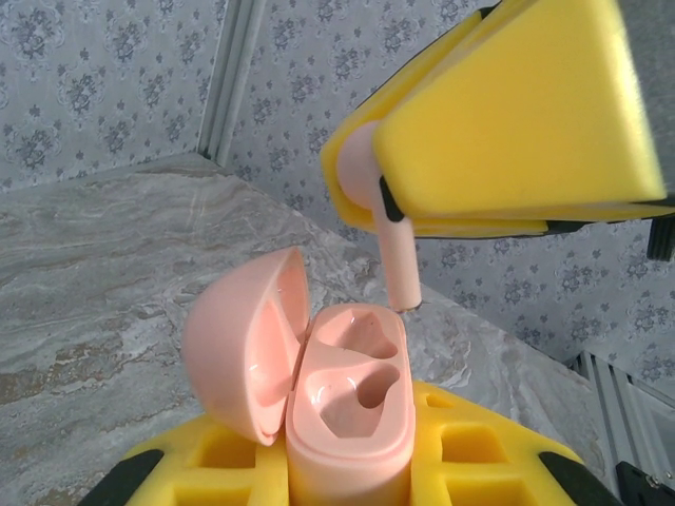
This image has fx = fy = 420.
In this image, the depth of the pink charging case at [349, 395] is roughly 7.3 cm.
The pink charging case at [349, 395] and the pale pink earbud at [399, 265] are 2.5 cm apart.
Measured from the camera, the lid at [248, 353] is 5.6 cm away.
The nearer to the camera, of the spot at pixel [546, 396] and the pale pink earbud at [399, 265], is the pale pink earbud at [399, 265].
